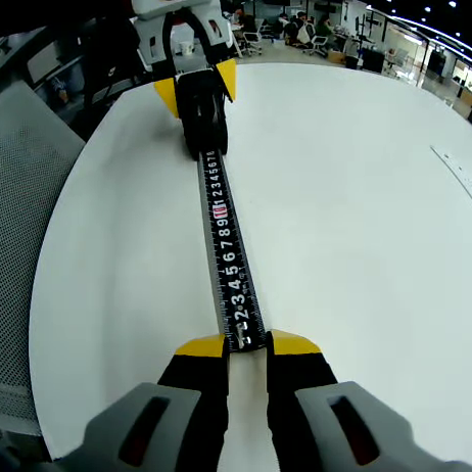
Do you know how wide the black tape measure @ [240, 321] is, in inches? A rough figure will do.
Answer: 1 inch
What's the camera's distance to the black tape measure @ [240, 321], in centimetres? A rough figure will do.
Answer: Around 12 centimetres.
